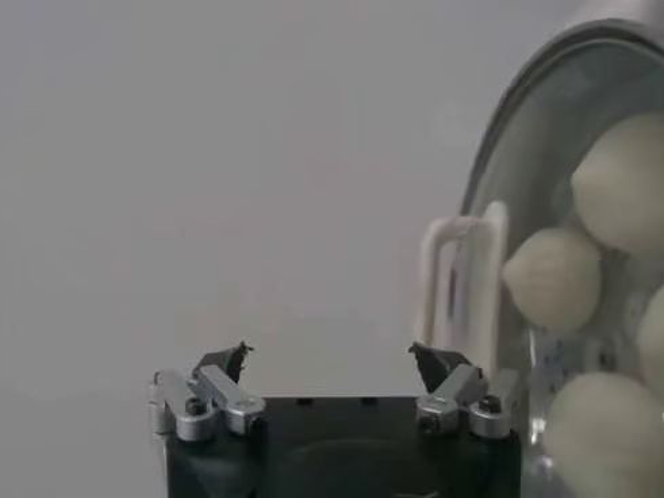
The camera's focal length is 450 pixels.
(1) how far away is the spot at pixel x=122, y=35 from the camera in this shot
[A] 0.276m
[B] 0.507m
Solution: B
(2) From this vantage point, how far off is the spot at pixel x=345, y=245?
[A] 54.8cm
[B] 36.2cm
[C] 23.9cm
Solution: A
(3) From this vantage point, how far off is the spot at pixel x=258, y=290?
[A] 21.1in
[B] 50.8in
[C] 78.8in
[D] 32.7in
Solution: A
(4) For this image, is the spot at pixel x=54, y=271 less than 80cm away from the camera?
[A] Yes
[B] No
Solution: A
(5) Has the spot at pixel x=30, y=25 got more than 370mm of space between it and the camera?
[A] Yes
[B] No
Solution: A
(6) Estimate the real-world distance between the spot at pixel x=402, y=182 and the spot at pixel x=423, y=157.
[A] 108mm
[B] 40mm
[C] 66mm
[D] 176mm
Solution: B
